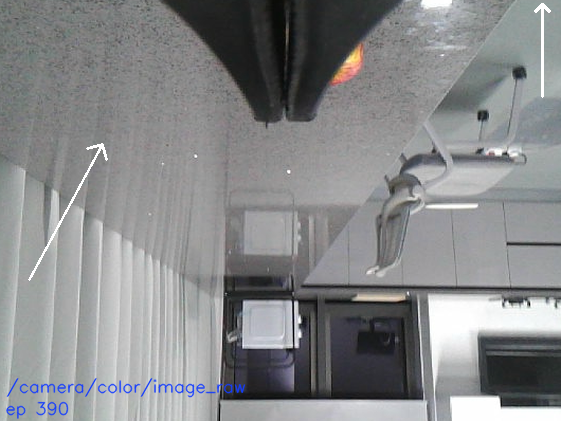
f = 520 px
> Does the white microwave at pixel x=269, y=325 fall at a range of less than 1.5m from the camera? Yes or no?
No.
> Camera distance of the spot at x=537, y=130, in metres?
The spot at x=537, y=130 has a depth from the camera of 2.99m.
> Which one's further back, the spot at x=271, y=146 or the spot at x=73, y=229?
Given the spot at x=271, y=146 and the spot at x=73, y=229, the farther one from the lens is the spot at x=73, y=229.
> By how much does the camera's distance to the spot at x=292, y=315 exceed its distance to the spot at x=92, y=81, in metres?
The difference in camera distance, the spot at x=292, y=315 minus the spot at x=92, y=81, is 2.22m.
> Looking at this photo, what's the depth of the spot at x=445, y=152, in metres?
The spot at x=445, y=152 lies at roughly 2.22m from the camera.
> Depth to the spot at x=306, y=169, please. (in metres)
The spot at x=306, y=169 sits 0.97m from the camera.
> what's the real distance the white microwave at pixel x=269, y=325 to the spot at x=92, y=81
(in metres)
The distance of the white microwave at pixel x=269, y=325 from the spot at x=92, y=81 is about 2.34m.
